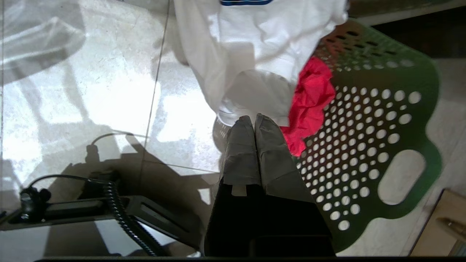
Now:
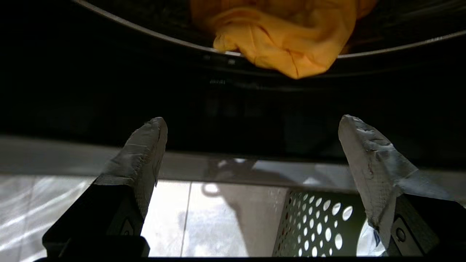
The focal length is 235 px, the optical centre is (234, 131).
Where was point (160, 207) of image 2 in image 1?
[135, 60]
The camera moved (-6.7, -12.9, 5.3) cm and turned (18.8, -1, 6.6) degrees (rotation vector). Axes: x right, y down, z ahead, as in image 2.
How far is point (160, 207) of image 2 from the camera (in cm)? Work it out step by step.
In image 1: (135, 60)
Lens distortion: small
Without the rotation = (135, 60) rotated by (-18.8, 1, -6.6) degrees = (140, 150)
Disparity in y = 150 - 207 = -57 px
Pixels from centre = 150 - 131 = 19 px
Depth = (focal length * move down - pixels from centre * move ahead) / disparity = (235 * (-12.9) - 19 * 5.3) / (-57) = (-3031.5 - 100.7) / (-57) = -3132.2 / (-57) = 55.0 cm
